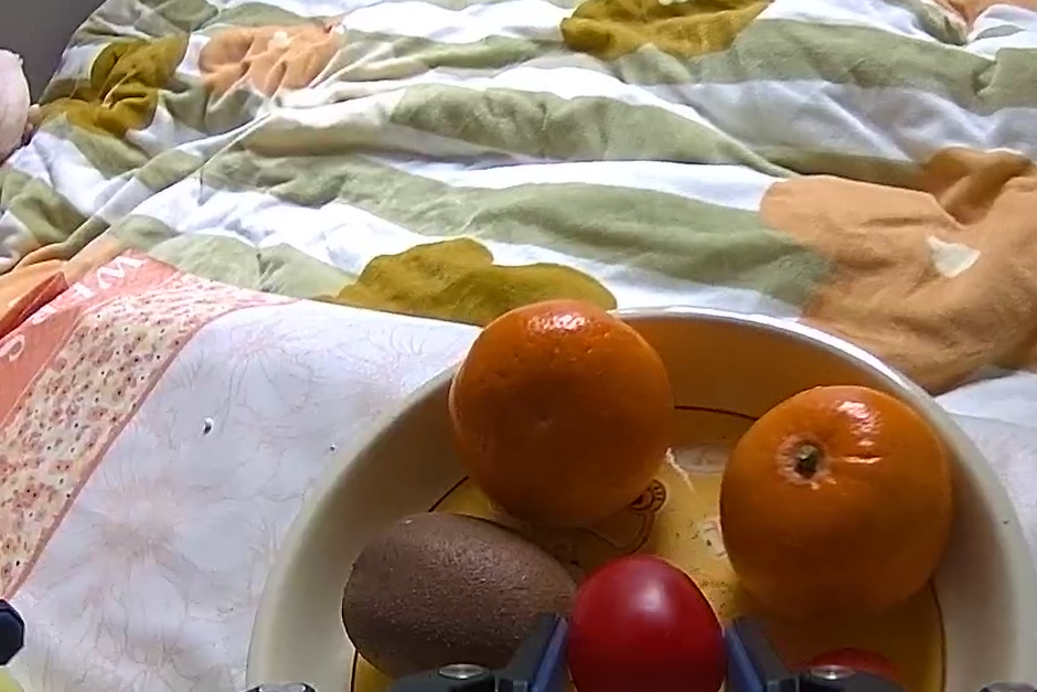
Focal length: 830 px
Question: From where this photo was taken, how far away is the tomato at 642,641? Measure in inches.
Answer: 5.2 inches

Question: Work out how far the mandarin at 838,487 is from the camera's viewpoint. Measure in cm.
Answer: 18.1 centimetres

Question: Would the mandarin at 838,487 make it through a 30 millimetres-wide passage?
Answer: no

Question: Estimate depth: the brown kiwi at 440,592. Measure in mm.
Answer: 195 millimetres

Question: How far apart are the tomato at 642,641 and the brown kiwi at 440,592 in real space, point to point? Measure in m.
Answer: 0.079 metres

